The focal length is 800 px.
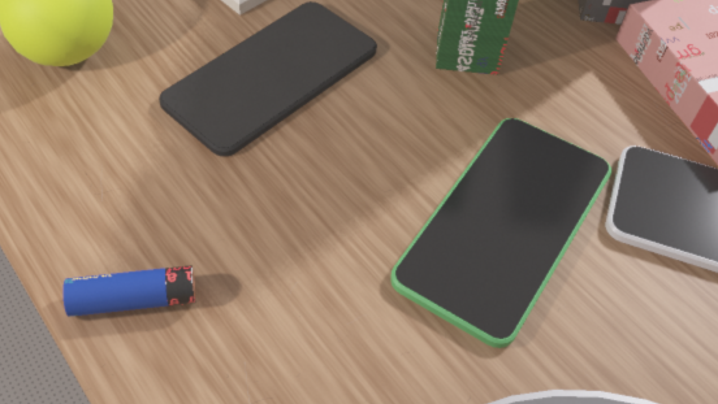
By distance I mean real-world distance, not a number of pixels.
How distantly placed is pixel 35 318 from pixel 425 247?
83.8cm

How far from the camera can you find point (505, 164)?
0.515 meters

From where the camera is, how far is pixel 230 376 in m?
0.425

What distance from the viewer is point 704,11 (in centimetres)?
57.8

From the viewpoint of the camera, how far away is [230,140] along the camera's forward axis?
512 millimetres

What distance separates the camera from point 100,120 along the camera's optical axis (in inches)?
20.71

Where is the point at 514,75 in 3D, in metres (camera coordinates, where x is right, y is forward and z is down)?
(0.109, 0.575, -0.089)

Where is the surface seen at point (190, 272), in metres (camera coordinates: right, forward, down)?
(-0.092, 0.437, 0.039)

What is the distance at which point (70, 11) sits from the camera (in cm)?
50.5

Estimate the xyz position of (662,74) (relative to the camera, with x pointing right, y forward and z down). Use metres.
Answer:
(0.206, 0.564, -0.087)

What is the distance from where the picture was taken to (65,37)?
51.1 centimetres

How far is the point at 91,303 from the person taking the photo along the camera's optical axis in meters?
0.426

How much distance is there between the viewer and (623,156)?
52.6 cm
